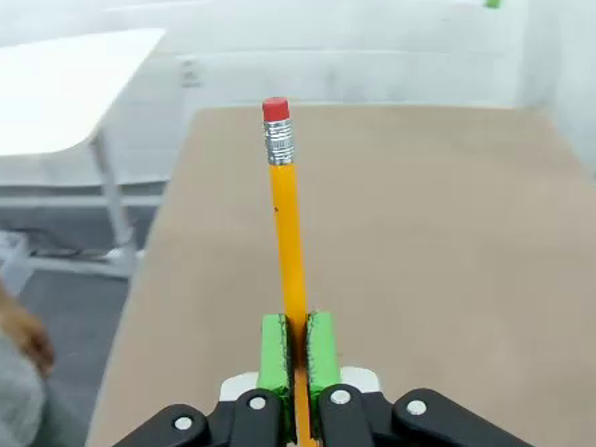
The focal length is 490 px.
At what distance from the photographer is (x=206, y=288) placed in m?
0.477

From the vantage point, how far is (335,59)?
1670mm

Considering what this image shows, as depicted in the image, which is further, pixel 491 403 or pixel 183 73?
pixel 183 73

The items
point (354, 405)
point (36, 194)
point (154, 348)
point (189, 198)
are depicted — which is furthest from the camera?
point (36, 194)

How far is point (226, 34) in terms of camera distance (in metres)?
1.621

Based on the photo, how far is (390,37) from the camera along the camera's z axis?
1.602 m

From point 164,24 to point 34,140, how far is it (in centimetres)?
105.5

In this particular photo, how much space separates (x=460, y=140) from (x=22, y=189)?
207.0cm

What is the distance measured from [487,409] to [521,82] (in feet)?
5.296

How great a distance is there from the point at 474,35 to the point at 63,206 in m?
1.847

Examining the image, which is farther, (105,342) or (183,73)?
(183,73)

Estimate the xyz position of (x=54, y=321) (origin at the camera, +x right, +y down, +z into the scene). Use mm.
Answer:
(-851, 348, 1543)

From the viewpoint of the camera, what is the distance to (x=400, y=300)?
1.519ft

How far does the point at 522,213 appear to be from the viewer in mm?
563

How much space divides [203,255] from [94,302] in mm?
1288

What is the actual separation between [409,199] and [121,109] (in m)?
1.561

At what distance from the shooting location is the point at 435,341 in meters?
0.425

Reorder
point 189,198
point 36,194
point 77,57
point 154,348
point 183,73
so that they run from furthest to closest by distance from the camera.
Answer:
1. point 36,194
2. point 183,73
3. point 77,57
4. point 189,198
5. point 154,348

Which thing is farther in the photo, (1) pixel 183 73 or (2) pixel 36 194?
(2) pixel 36 194

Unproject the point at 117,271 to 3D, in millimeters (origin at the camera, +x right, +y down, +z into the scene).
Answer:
(-665, 179, 1715)

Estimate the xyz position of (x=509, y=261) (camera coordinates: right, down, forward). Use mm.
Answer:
(231, 43, 499)

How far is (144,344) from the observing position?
0.424 meters

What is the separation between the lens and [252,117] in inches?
29.12
